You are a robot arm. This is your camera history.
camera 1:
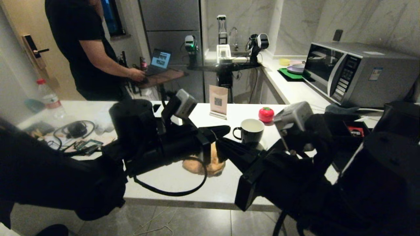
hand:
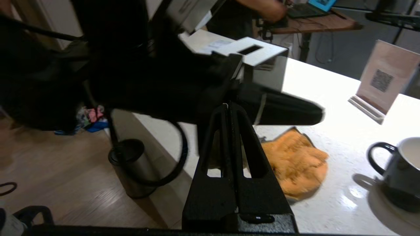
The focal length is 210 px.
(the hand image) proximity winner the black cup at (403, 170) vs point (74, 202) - The black cup at (403, 170).
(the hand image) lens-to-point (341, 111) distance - 0.555 m.
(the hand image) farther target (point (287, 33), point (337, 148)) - Point (287, 33).
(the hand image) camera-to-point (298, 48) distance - 1.370 m.
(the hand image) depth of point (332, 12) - 1.300 m.
